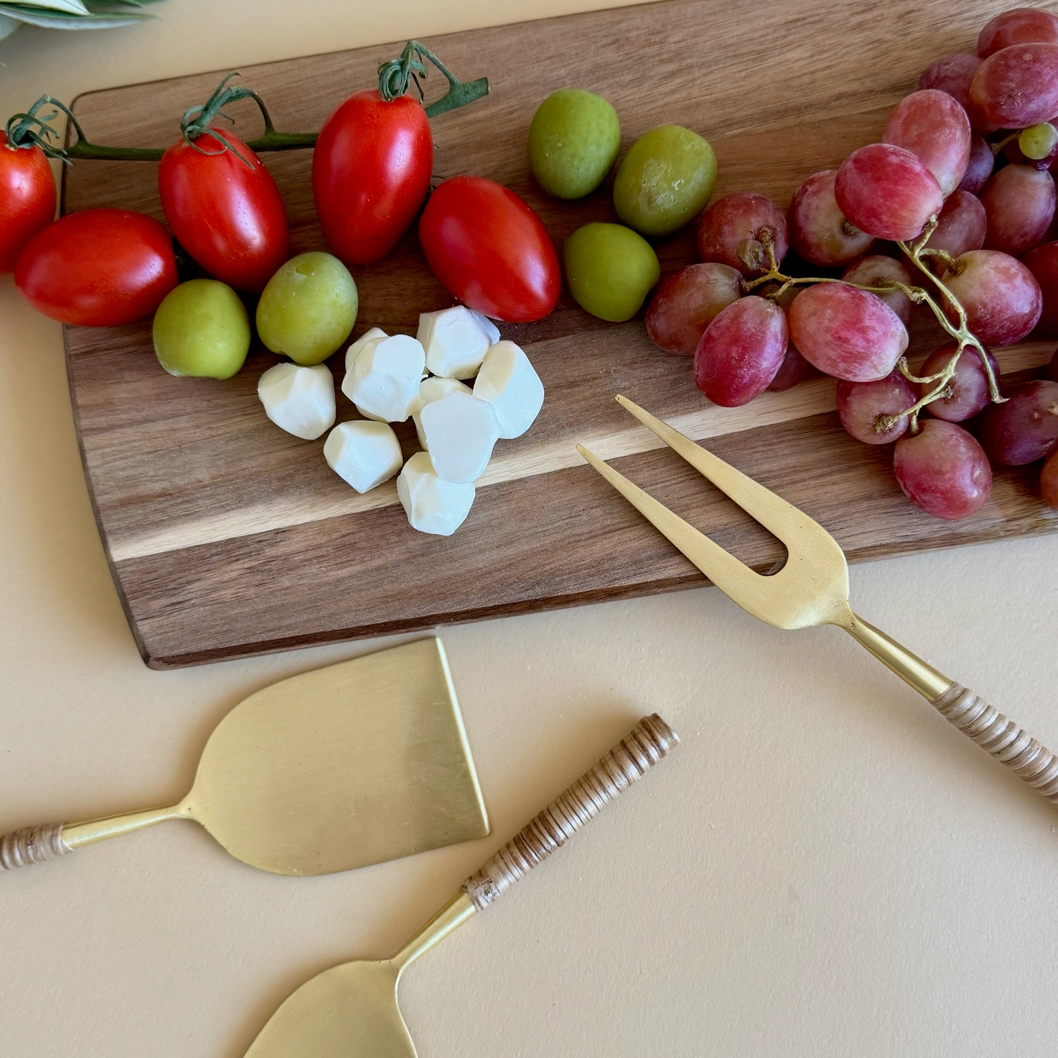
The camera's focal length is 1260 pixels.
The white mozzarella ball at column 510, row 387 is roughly 1.6 cm across.
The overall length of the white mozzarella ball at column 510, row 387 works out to 2.3 cm.
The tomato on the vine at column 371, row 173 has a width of 2.9 cm.
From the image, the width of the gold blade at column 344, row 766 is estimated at 5.0 cm.
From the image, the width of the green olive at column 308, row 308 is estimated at 2.3 cm.
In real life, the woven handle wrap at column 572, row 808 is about 6.4 cm long.
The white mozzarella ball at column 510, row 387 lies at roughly 30.7 cm from the camera.
